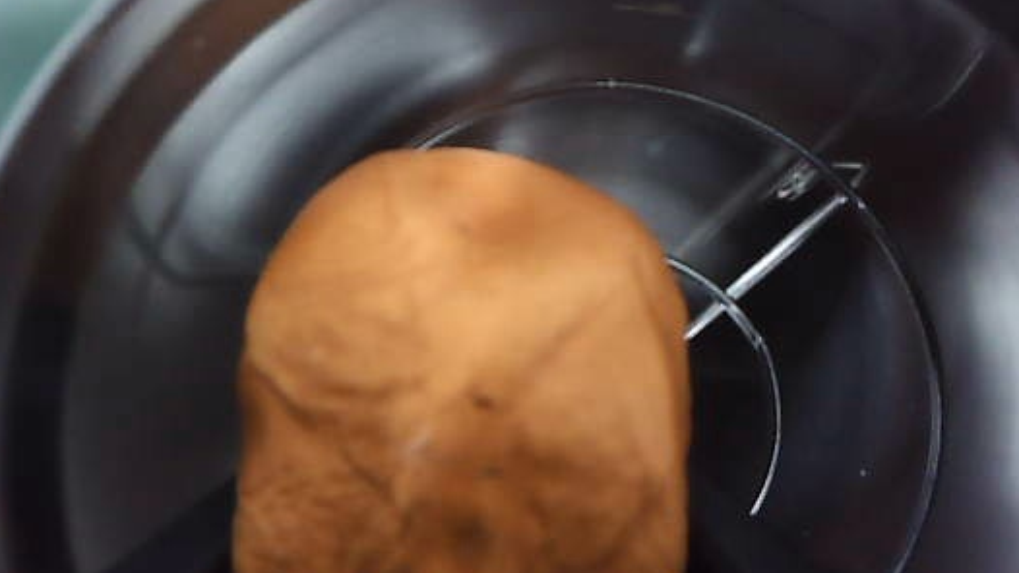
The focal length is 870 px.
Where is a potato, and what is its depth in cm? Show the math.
Pixel: (462, 444)
Edge pixels: (243, 436), (688, 436)
Span in the image = 688 − 243 = 445 px
Physical span ≈ 4.4 cm
Depth = focal length × physical span ÷ span in the image = 870 × 4.4 ÷ 445 = 8.6 cm
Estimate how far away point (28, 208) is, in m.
0.11
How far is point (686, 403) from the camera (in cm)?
9.1
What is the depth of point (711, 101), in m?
0.15
